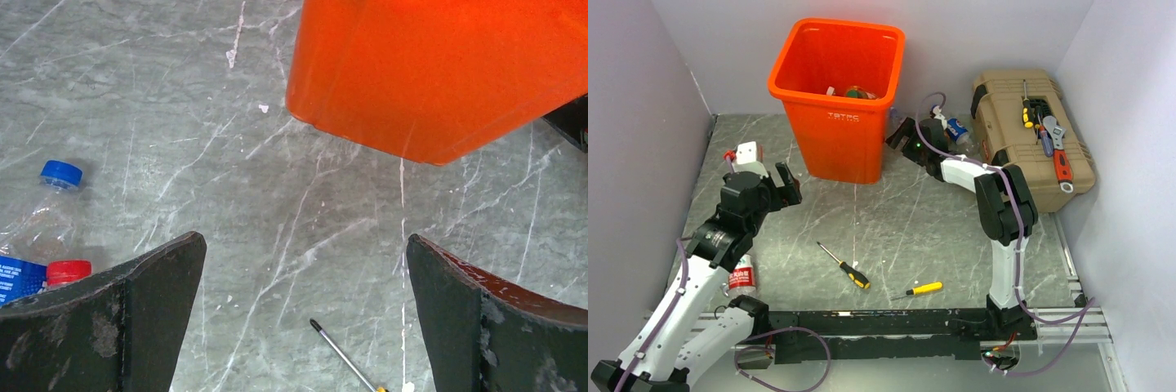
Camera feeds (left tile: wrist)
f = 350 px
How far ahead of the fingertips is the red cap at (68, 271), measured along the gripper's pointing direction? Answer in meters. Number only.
0.054
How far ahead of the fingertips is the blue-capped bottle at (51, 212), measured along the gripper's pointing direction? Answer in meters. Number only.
0.116
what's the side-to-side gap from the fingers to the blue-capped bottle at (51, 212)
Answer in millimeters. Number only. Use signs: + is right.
-250
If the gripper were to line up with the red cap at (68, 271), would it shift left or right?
left
